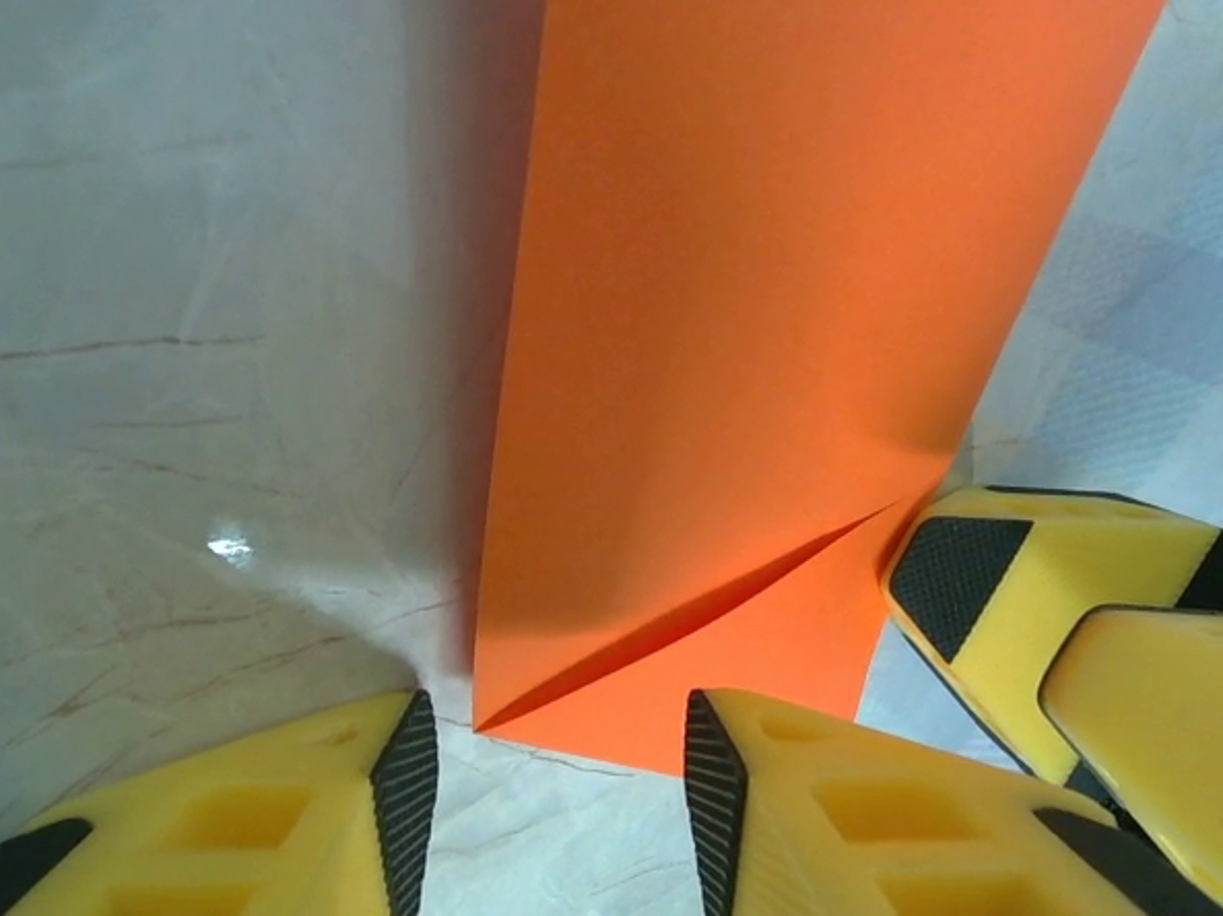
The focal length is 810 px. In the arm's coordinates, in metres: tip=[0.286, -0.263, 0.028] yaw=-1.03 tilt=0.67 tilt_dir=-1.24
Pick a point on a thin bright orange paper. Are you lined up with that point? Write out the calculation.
Thin bright orange paper: pixel (813, 147)
Where the gripper would land if it went straight down: (513, 681)
Gap right in the picture ≈ 0.039 m
Gap up in the picture ≈ 0.058 m
Picture right, in the arm's axes = (cos(yaw), sin(yaw)) = (cos(-1.03), sin(-1.03)) = (0.515, -0.857)
Picture up, in the arm's axes = (-sin(yaw), cos(yaw)) = (0.857, 0.515)
Move = gap right × picture right + gap up × picture up = 0.039 × (0.515, -0.857) + 0.058 × (0.857, 0.515) = (0.070, -0.004) m
New position = tip + move = (0.286, -0.263) + (0.070, -0.004) = (0.356, -0.267) m
Distance to move = √(0.070² + (-0.004)²) = 0.070 m
Lined up (within 0.02 m)? 0.070 ≥ 0.02, so no
